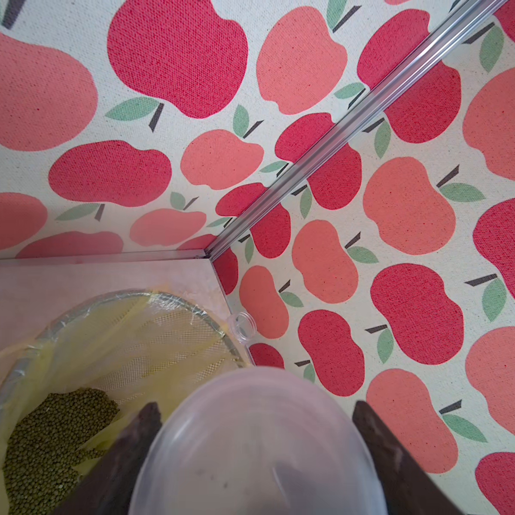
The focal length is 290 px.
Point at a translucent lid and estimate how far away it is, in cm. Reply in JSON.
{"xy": [271, 460], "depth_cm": 8.1}
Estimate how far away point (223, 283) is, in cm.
86.0
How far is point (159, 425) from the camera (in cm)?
9.3
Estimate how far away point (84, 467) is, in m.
0.37
